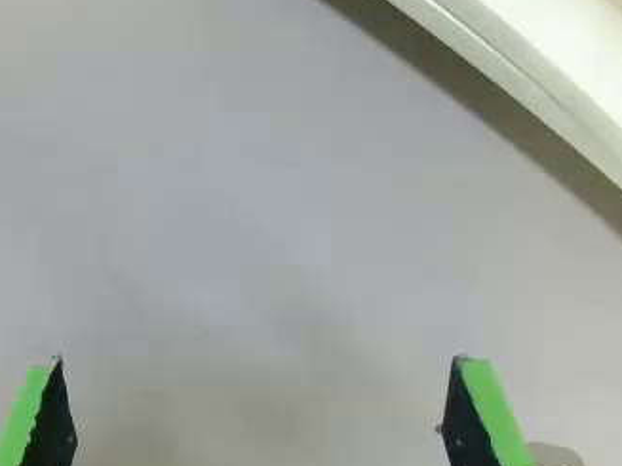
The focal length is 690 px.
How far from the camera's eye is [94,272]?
0.240 m

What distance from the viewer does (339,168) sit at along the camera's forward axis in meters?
0.264

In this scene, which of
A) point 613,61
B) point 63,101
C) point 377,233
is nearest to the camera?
point 613,61

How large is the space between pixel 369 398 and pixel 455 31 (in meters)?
0.139

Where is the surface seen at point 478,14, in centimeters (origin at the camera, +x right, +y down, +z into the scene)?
(5.6, -7.1, 21.4)

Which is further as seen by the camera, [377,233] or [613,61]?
[377,233]

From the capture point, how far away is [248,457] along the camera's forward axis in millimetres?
247

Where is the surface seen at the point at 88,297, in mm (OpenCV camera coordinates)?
(-80, 24, 239)

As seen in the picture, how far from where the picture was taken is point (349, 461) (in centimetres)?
25.5

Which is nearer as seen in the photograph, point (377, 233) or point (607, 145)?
point (607, 145)

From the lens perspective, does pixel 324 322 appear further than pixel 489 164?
No

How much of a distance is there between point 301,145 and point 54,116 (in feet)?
0.310

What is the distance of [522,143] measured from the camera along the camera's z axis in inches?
11.16

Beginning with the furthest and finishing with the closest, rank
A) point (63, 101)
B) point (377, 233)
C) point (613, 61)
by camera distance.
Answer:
1. point (377, 233)
2. point (63, 101)
3. point (613, 61)

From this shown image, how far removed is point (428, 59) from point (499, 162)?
0.052 meters

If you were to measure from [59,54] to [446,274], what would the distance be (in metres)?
0.173

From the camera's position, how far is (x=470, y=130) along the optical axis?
0.913 ft

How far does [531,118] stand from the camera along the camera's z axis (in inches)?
11.23

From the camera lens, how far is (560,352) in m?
0.280

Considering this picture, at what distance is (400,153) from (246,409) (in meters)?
0.115

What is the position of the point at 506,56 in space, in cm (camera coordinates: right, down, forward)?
(6.8, -5.9, 22.3)

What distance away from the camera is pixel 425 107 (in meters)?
0.275
